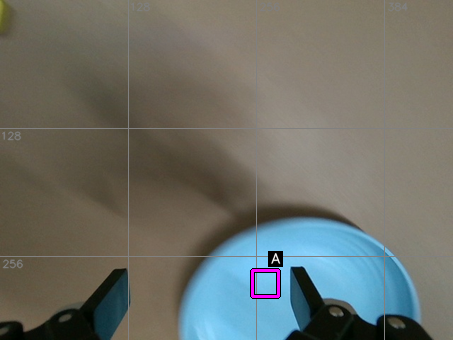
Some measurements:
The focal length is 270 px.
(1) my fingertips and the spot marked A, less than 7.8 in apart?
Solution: yes
